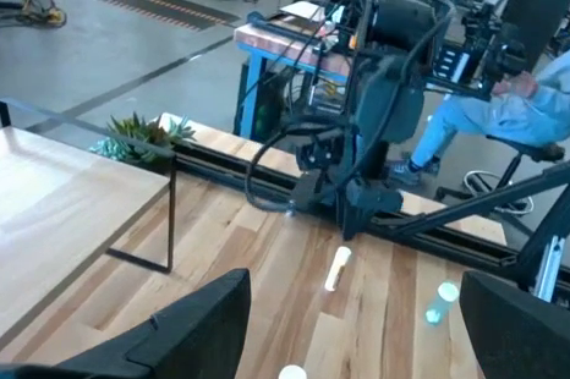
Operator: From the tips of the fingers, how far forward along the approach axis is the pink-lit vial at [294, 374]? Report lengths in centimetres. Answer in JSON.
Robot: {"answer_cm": 21.4}
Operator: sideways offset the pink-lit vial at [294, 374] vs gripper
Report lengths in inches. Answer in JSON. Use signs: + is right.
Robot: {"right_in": -1.7}
